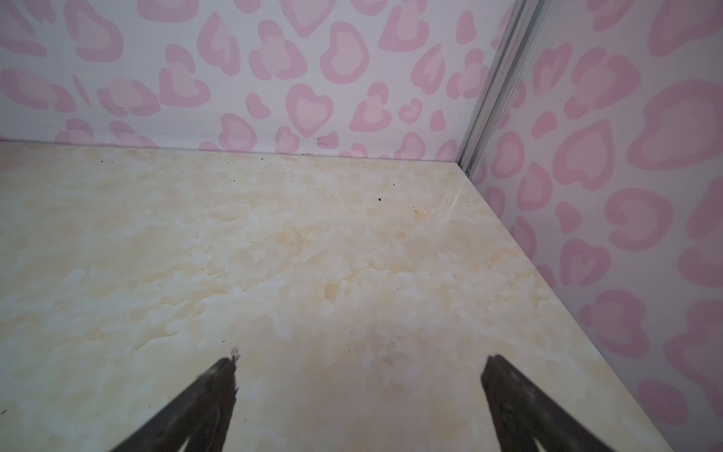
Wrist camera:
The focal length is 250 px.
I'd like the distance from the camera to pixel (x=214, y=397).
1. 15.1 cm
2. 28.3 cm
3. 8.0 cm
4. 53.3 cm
3
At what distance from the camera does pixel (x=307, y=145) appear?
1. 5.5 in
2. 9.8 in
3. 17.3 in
3
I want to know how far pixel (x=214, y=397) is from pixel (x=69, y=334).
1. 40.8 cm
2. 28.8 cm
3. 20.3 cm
3
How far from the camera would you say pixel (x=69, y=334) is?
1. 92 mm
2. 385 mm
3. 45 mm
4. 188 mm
4
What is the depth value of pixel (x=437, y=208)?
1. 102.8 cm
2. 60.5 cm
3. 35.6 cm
3
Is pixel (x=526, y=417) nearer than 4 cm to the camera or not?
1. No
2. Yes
1
